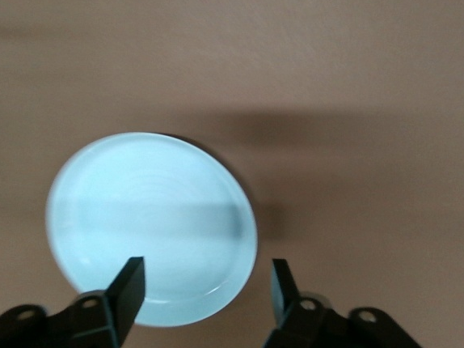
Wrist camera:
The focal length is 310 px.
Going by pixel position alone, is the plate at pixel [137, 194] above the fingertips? yes
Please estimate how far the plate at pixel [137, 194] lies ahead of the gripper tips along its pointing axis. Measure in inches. 4.8 inches
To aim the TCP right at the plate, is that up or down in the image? up
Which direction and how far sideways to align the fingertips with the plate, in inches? left by 2.8 inches
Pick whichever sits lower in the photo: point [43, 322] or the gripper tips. point [43, 322]
